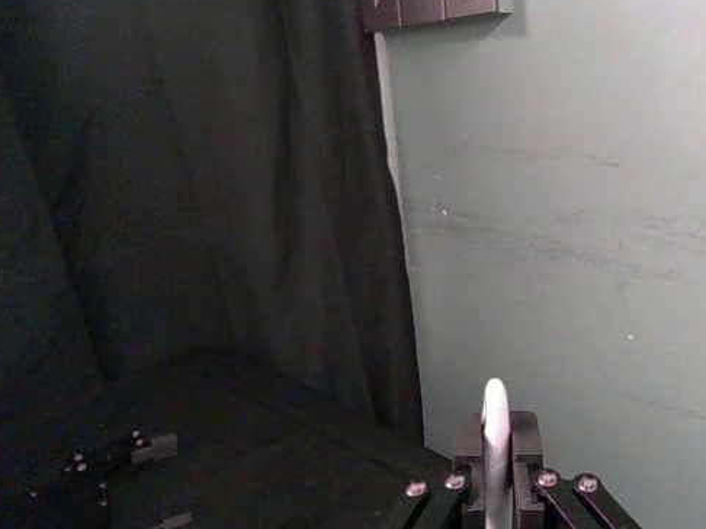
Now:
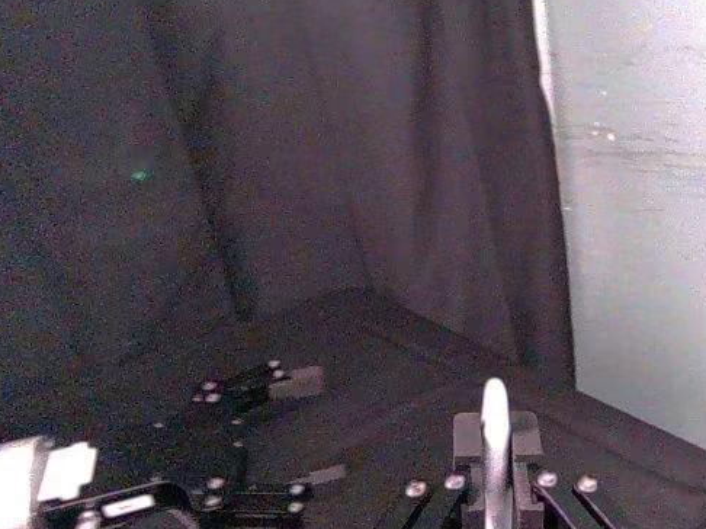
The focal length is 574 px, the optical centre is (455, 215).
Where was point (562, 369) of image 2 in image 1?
[410, 407]
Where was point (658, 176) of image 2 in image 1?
[481, 247]
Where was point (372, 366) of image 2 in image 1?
[229, 421]
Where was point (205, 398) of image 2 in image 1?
[75, 468]
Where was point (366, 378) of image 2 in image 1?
[223, 432]
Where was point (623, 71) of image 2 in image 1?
[453, 160]
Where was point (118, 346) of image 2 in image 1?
out of view
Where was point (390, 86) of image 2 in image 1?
[253, 164]
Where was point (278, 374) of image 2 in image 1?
[139, 442]
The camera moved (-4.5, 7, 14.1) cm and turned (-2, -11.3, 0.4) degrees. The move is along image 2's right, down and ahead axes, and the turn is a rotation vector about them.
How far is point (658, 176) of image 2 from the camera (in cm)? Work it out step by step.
Match in image 1: (481, 247)
Lens distortion: small
Corrected for the turn = (481, 247) rotated by (2, 11.3, -0.4) degrees = (597, 227)
Disparity in x = 597 - 658 = -61 px
Pixels from centre = 597 - 455 = 142 px
Depth = (focal length × move right - pixels from centre × move ahead) / disparity = (574 × (-4.5) - 142 × 14.1) / (-61) = (-2583 - 2002.2) / (-61) = -4585.2 / (-61) = 75.2 cm
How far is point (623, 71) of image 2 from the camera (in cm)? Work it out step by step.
Match in image 1: (453, 160)
Lens distortion: small
Corrected for the turn = (453, 160) rotated by (2, 11.3, -0.4) degrees = (567, 138)
Disparity in y = 138 - 71 = 67 px
Pixels from centre = 138 - 215 = -77 px
Depth = (focal length × move down - pixels from centre × move ahead) / disparity = (574 × 7 - (-77) × 14.1) / 67 = (4018 - (-1085.7)) / 67 = 5103.7 / 67 = 76.2 cm
